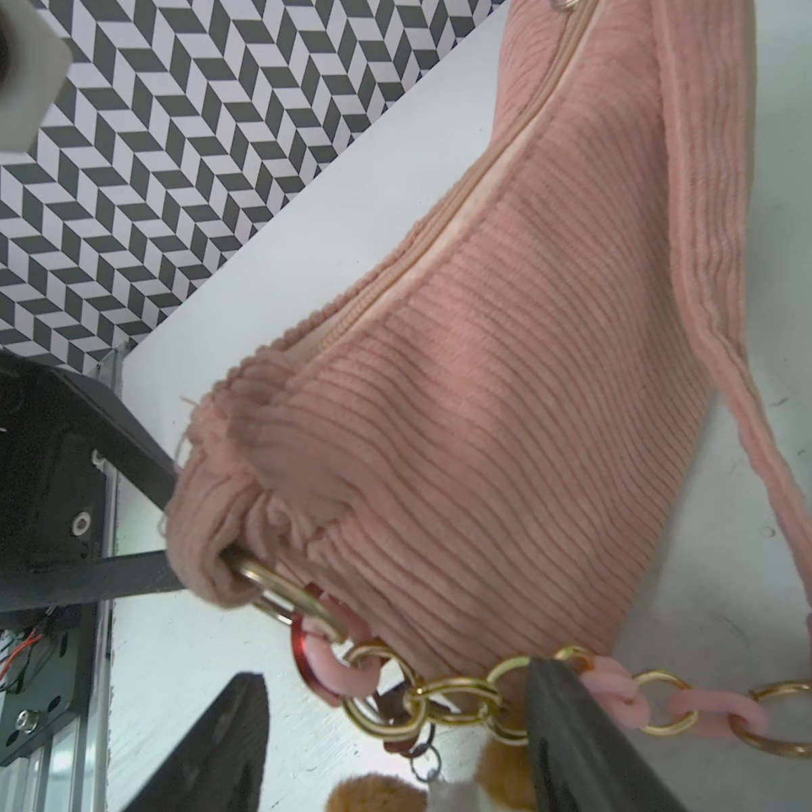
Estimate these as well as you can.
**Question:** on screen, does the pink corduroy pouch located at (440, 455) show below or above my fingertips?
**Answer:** Above.

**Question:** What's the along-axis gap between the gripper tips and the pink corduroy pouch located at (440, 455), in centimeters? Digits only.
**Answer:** 2

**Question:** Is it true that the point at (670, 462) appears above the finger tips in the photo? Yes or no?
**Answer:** Yes.

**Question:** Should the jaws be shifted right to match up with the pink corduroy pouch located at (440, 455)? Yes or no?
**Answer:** Yes.

